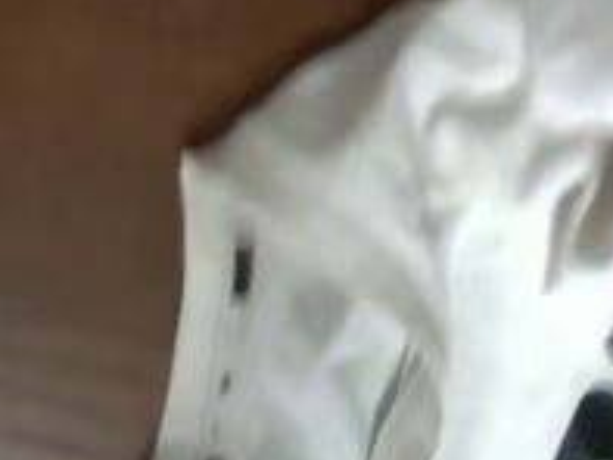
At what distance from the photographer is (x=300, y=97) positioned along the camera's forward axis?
24.9cm

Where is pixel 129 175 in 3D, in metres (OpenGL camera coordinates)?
(-0.042, 0.013, -0.246)

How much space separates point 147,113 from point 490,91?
0.277 feet

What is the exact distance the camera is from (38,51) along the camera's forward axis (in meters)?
0.240

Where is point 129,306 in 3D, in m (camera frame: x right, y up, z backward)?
(-0.043, -0.019, -0.250)

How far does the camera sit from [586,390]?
10.42 inches

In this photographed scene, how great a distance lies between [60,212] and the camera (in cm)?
24.5

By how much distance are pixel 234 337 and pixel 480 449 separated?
71mm

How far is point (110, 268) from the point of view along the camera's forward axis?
0.249 m

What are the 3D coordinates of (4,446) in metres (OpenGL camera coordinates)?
(-0.074, -0.053, -0.250)

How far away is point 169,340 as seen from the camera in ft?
0.828

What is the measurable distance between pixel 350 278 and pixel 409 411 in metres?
0.038

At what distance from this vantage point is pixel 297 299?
0.252m

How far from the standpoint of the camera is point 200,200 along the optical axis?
24.9 cm

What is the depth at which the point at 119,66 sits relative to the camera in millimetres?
243

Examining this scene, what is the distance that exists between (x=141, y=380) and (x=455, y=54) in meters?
0.113

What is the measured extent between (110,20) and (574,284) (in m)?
0.132
